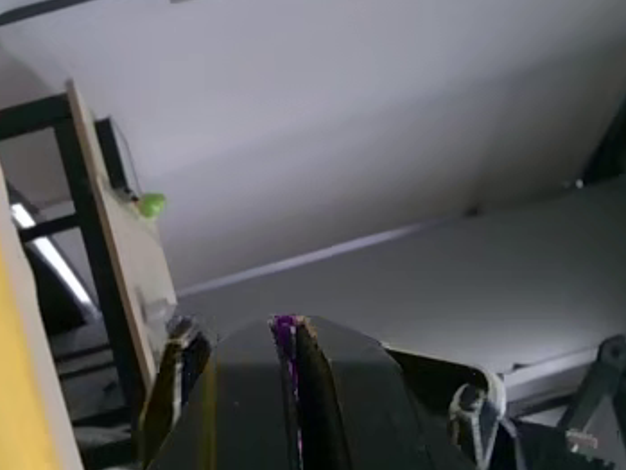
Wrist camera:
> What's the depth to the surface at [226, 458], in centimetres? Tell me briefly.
The surface at [226, 458] sits 6.5 cm from the camera.
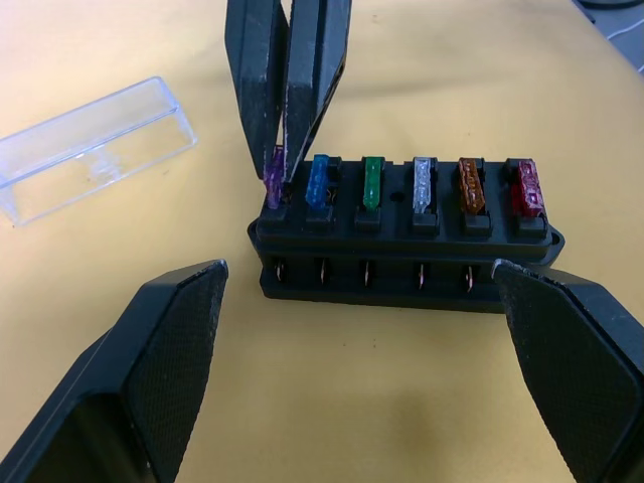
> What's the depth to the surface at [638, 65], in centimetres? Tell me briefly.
The surface at [638, 65] sits 20.4 cm from the camera.
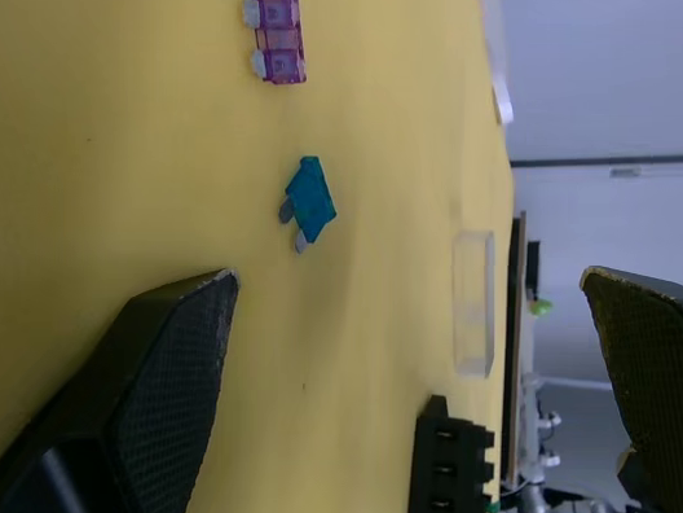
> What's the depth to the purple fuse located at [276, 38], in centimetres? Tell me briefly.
The purple fuse located at [276, 38] sits 11.3 cm from the camera.
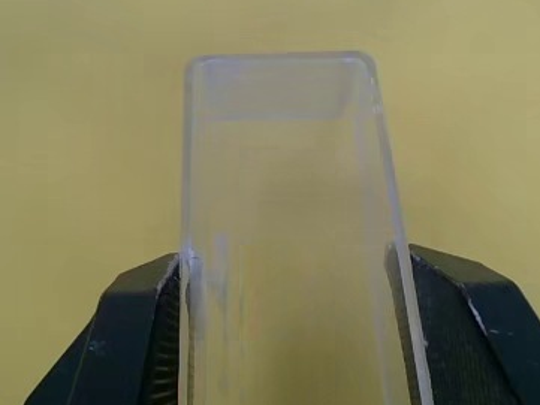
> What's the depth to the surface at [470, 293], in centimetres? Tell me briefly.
The surface at [470, 293] sits 7.2 cm from the camera.
